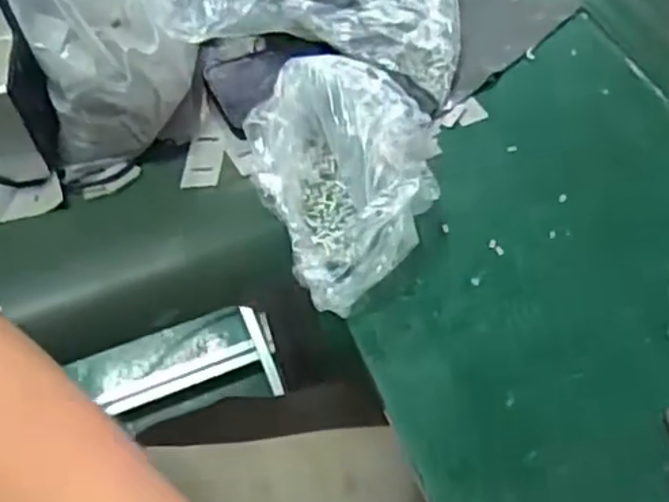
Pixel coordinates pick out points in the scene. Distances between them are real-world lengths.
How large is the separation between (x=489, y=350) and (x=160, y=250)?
0.223 meters

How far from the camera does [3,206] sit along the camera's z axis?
21.34 inches

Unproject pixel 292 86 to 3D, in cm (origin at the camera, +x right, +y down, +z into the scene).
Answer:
(-2.6, -10.7, 51.5)

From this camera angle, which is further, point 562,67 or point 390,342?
point 562,67

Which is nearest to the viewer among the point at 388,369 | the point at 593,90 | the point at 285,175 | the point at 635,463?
the point at 635,463

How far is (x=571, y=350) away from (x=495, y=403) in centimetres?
5.4

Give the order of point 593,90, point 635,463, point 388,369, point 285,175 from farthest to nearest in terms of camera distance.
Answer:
point 593,90 > point 285,175 > point 388,369 > point 635,463

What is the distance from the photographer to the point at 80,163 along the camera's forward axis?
0.538 meters

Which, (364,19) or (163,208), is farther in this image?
(364,19)

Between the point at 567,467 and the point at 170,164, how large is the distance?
0.334m

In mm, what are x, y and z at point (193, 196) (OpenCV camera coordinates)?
(-94, -35, 523)

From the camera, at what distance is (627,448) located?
394 millimetres

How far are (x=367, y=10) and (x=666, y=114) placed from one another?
237 millimetres

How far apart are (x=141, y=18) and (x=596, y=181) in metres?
0.325

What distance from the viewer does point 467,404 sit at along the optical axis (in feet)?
1.375

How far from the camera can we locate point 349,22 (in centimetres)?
58.2

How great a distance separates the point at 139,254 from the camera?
50.8cm

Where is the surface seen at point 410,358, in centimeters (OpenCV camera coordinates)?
(4.6, 6.4, 44.1)

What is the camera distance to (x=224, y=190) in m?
0.523

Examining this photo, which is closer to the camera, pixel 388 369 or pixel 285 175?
pixel 388 369

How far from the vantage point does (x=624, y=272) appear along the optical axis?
465mm

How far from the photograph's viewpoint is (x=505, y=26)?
2.021 ft

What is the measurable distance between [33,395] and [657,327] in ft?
1.102
